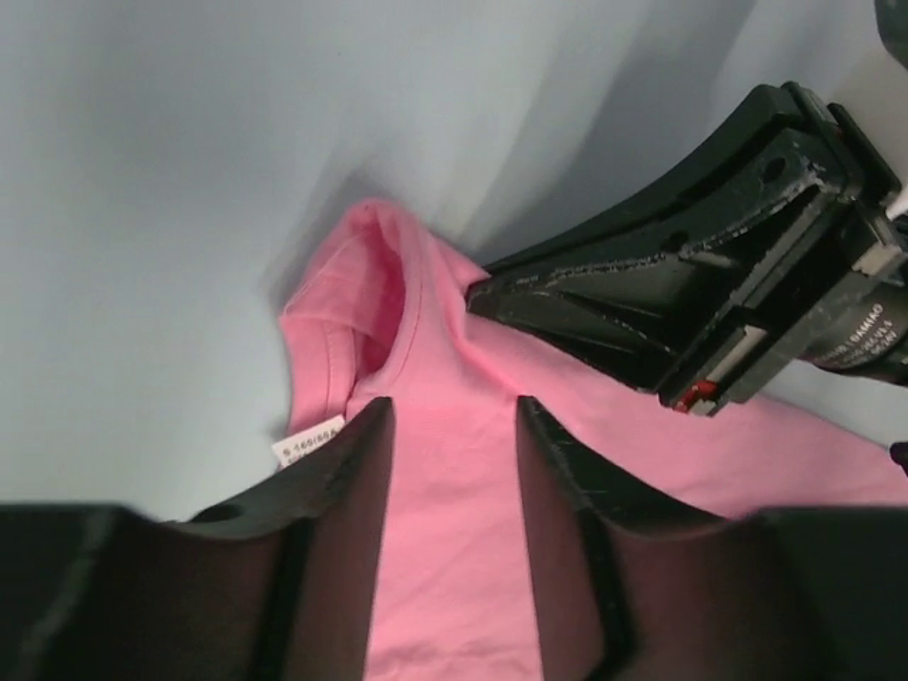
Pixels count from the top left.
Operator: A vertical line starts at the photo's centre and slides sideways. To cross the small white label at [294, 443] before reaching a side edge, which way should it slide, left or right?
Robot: left
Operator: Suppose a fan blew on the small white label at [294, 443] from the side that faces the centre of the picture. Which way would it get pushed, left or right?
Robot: left
